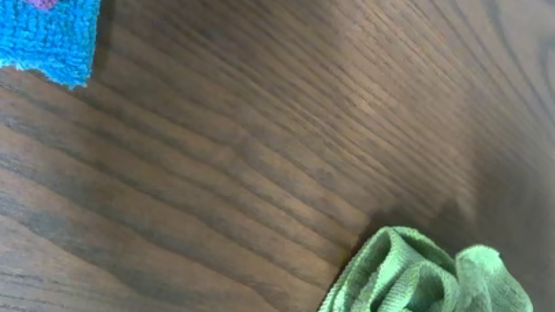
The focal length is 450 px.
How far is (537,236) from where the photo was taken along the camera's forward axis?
0.344 metres

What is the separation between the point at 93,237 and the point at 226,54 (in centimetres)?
9.1

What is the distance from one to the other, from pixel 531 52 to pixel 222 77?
0.250 metres

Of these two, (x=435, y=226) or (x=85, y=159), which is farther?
(x=435, y=226)

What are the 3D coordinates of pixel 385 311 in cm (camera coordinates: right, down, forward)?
(5.6, 8.1, 22.1)

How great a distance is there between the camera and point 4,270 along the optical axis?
6.40 inches

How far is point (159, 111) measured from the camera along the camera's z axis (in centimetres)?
18.6

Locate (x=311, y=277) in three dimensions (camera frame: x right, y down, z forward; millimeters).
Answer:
(18, 63, 229)

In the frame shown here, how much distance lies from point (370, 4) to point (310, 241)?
12.9cm

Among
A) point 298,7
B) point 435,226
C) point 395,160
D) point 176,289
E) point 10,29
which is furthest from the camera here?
point 435,226

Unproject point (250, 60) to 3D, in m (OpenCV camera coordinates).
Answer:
(-0.011, -0.042, 0.204)

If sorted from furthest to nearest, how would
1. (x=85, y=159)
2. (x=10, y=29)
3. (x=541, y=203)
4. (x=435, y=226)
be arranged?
1. (x=541, y=203)
2. (x=435, y=226)
3. (x=85, y=159)
4. (x=10, y=29)

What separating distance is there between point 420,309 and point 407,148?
93mm

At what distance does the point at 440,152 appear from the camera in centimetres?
27.4

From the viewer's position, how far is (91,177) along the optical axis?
175 millimetres

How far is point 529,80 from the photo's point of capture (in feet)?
1.050

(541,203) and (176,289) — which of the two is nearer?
(176,289)

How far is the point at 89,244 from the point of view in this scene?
0.576 feet

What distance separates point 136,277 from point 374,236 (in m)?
0.124

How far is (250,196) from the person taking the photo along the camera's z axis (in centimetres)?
20.8

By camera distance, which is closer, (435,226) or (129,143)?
(129,143)

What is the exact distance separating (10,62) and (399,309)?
0.195 meters

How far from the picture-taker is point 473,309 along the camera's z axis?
0.757ft
